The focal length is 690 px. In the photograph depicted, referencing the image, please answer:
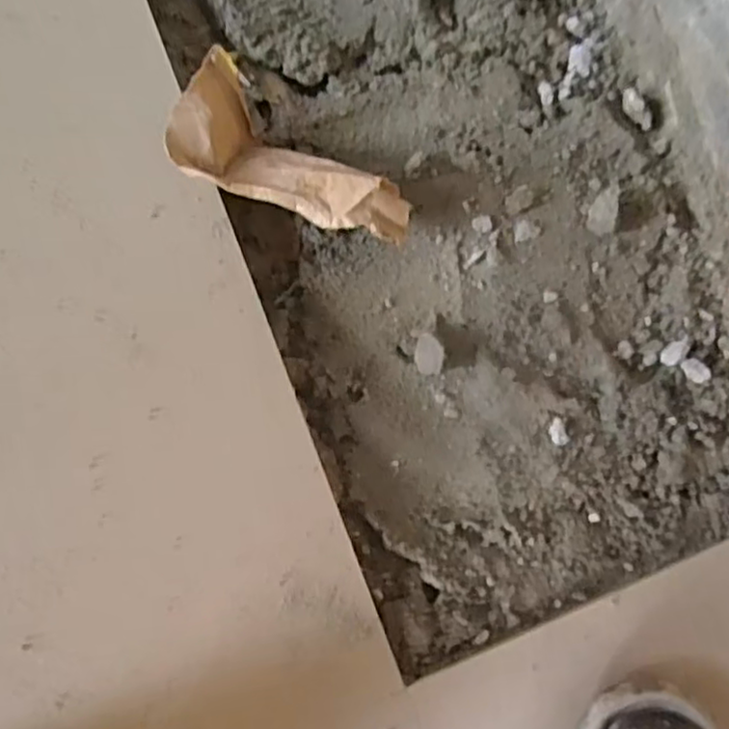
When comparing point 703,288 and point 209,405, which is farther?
point 703,288

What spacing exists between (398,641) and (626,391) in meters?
0.249

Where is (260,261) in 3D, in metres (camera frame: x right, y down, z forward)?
(-0.078, -0.077, 0.516)

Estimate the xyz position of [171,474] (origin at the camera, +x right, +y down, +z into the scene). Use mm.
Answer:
(-130, 74, 462)

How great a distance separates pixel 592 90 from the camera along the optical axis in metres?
0.559

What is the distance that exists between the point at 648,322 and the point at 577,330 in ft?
0.199

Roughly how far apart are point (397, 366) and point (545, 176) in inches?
7.34

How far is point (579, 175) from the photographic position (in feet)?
1.765

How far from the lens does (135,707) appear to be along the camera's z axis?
444 mm

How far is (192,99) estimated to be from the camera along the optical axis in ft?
1.468

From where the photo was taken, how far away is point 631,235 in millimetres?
545

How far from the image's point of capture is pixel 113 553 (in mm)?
452

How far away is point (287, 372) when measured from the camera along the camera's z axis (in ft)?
1.619

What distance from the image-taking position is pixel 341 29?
53.1cm

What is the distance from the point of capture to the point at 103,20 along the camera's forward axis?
1.593ft

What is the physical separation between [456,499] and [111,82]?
0.386 metres

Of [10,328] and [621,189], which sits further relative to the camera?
[621,189]

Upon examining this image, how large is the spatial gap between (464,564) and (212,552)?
17.8 cm

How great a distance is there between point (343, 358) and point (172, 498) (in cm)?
15.5

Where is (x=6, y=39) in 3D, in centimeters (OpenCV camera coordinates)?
(-24.9, -22.6, 47.8)

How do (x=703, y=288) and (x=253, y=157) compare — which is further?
(x=703, y=288)
